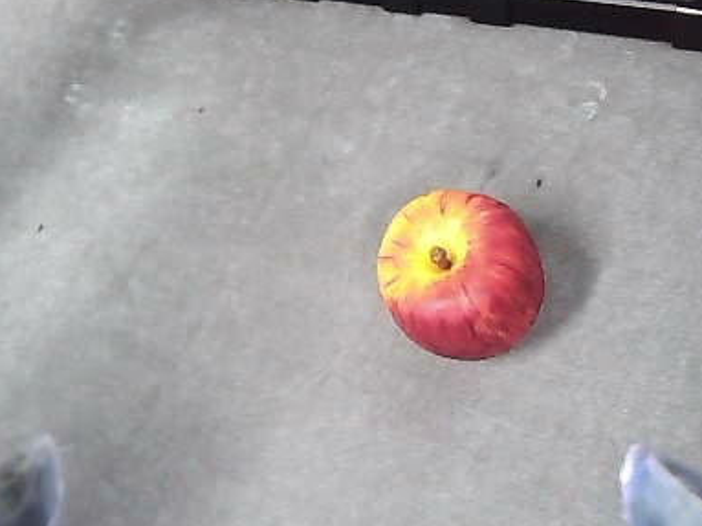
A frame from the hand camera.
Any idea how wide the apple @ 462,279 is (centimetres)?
Approximately 6.8 cm
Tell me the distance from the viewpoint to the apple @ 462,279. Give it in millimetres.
Approximately 330 mm
